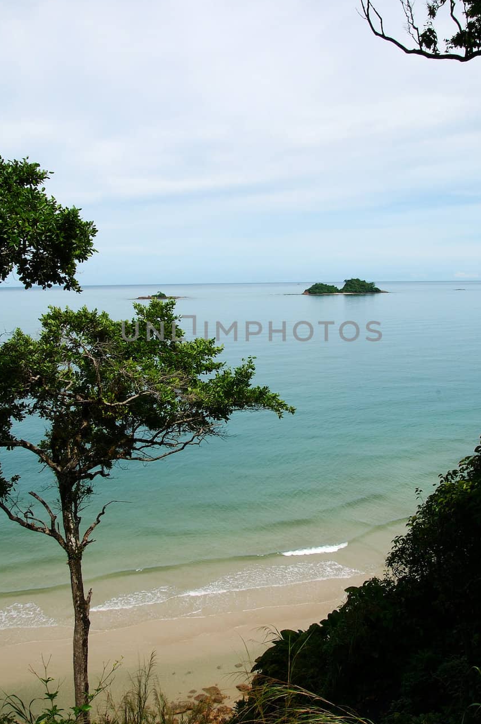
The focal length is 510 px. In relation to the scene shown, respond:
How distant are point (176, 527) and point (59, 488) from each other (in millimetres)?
10037

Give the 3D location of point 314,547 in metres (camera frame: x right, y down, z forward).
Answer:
(2.23, 5.51, 15.61)

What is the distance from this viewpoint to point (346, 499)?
19.0 meters

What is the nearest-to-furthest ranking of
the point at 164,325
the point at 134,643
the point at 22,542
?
1. the point at 164,325
2. the point at 134,643
3. the point at 22,542

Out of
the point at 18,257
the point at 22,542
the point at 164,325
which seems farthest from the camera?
the point at 22,542

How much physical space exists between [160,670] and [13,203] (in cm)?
907

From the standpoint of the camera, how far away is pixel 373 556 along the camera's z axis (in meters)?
14.8

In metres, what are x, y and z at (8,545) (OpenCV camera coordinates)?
(-7.25, 5.71, 16.49)

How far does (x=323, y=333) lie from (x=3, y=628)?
6213cm

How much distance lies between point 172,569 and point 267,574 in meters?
2.72

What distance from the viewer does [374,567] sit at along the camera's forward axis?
14.2 m

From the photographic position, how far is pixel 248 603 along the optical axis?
12777 mm

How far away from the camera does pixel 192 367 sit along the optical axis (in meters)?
9.18

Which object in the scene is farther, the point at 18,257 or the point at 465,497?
the point at 18,257

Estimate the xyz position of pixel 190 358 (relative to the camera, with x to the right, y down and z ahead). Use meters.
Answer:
(-0.89, -0.07, 9.19)

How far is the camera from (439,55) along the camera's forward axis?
23.2 feet

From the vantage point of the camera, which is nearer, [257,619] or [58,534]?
[58,534]

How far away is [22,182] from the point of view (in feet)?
21.0

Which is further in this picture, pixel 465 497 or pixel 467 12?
pixel 467 12

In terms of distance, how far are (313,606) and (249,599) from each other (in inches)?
62.3

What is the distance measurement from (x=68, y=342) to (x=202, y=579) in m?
8.63

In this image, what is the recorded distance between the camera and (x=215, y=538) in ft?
54.7

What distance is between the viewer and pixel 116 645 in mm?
11452
